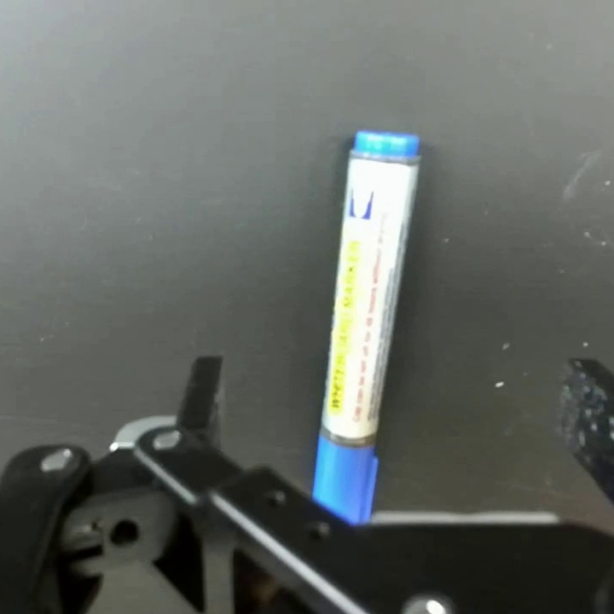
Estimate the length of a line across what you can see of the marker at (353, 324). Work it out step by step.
True span ≈ 1.7 cm
Edges: (332, 322), (390, 330)
Apparent span = √((390 - 332)² + (330 - 322)²) = 59 px
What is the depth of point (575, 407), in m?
0.152
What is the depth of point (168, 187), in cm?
18.7
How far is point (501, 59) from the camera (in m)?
0.169
